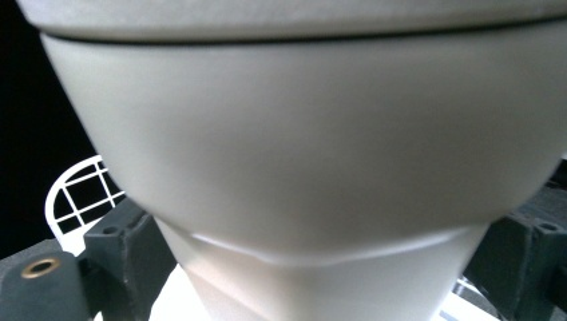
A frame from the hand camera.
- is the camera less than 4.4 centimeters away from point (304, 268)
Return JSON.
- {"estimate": false}
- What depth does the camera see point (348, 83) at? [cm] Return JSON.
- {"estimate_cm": 3.8}
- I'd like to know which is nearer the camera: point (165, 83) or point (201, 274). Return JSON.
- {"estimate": "point (165, 83)"}
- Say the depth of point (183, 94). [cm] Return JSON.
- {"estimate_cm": 4.0}
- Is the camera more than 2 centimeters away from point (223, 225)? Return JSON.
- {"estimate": true}
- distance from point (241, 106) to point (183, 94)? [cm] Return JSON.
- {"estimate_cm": 0.8}
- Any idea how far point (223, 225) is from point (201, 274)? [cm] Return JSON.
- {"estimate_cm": 2.6}
